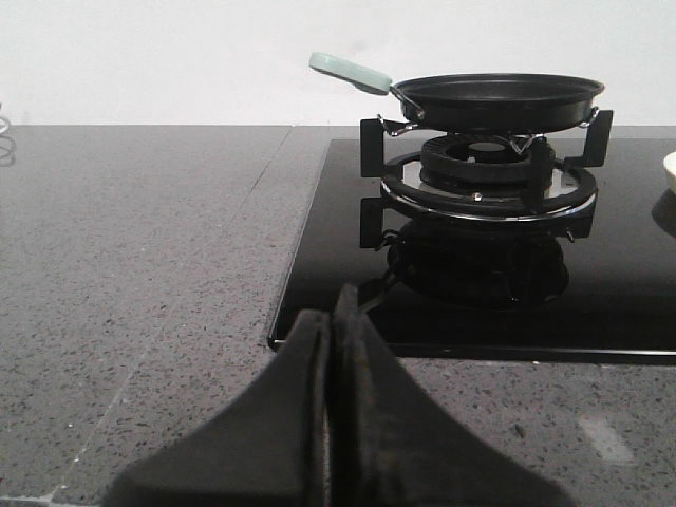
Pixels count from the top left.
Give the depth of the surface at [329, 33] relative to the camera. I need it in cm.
67.4 cm or so.
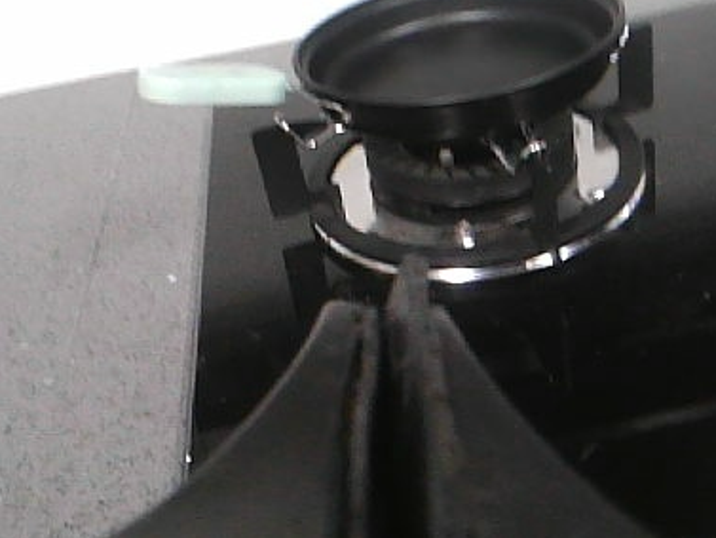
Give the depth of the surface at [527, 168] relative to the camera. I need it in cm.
43.1 cm or so.
